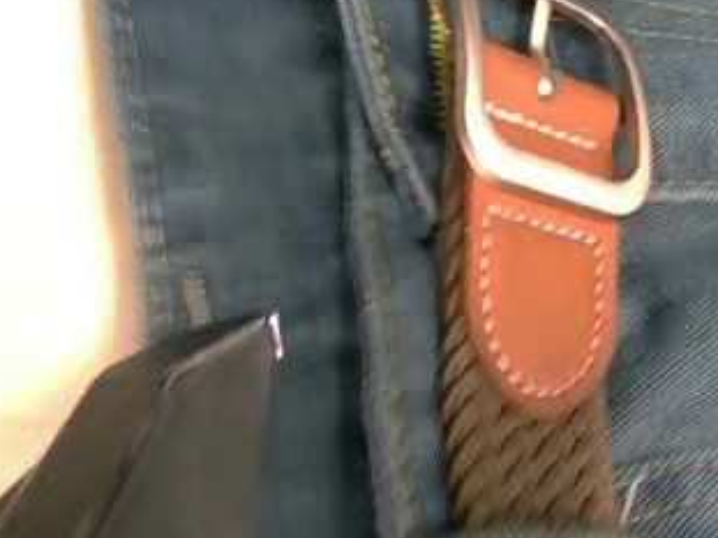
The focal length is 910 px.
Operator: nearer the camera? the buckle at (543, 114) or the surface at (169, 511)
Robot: surface at (169, 511)
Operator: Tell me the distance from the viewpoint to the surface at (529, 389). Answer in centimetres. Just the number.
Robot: 12.6
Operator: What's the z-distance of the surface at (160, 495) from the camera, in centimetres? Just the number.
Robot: 7.3
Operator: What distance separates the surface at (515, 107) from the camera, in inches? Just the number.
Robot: 5.4
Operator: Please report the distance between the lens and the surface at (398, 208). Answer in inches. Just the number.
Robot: 5.2
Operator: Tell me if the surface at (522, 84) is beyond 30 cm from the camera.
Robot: No.
